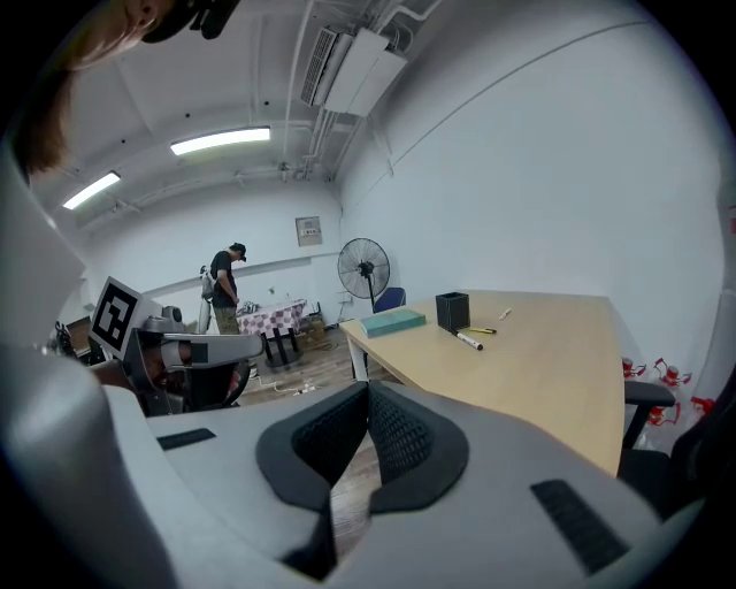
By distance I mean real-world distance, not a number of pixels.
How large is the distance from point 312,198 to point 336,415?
359.8 cm

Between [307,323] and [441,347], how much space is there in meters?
2.753

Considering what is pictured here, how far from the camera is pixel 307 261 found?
3074 millimetres

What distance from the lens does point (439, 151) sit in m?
1.093

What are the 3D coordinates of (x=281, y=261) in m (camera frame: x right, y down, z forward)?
(-1.562, -0.572, 2.898)

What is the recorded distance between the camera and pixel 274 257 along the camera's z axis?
281.8 cm

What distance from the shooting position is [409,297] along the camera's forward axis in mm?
1922

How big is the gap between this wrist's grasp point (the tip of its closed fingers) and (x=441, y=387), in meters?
0.291

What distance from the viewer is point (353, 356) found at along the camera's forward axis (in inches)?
35.53

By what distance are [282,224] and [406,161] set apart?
7.773 ft

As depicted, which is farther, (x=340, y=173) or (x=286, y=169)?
(x=340, y=173)

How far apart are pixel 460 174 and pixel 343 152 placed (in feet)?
7.059

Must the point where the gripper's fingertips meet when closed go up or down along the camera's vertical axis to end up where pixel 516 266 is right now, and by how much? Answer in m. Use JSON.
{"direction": "up", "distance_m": 0.220}

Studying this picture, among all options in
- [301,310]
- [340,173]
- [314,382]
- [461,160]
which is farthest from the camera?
[340,173]

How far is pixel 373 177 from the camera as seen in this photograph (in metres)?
1.981

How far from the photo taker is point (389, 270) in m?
2.110

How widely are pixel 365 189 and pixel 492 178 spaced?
5.800ft

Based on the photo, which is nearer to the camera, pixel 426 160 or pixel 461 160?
pixel 461 160

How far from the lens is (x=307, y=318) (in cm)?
294.6

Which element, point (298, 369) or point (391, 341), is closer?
point (391, 341)

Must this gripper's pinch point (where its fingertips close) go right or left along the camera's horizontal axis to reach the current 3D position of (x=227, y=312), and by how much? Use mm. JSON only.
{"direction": "left", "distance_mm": 1526}

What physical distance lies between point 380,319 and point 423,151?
1499 mm

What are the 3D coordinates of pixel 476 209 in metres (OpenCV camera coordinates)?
(0.743, -0.575, 1.012)

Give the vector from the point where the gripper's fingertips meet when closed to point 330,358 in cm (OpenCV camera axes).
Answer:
(-47.2, 77.1, 199.7)

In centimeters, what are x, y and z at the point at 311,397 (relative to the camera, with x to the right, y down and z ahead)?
(-3.1, 5.6, 8.2)

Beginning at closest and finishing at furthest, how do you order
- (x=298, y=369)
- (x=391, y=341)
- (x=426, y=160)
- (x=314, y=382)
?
(x=391, y=341)
(x=426, y=160)
(x=314, y=382)
(x=298, y=369)

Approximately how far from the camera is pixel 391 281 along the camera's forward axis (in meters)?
2.184
